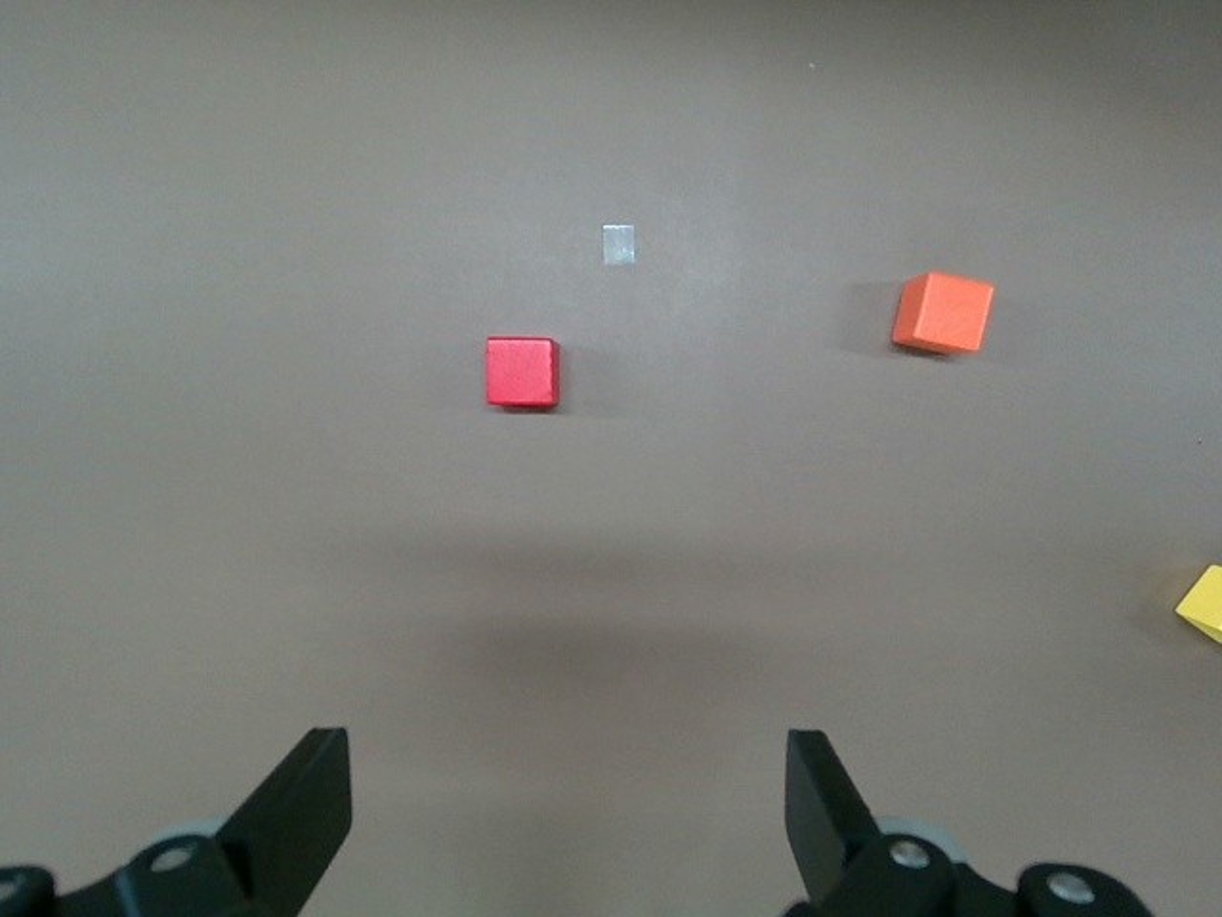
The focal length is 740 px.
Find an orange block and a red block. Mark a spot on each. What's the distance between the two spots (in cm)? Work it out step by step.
Orange block: pixel (944, 306), depth ≈ 52.3 cm
Red block: pixel (524, 363), depth ≈ 53.4 cm
Gap in the image plane ≈ 30.2 cm
Depth gap = 53.4 - 52.3 = 1.1 cm
Straight-line distance = √(gap in the image plane² + depth gap²) = √(30.2² + 1.1²) = 30.2 cm
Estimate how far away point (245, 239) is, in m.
0.570
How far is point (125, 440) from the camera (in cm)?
59.0
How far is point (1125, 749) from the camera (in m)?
0.617
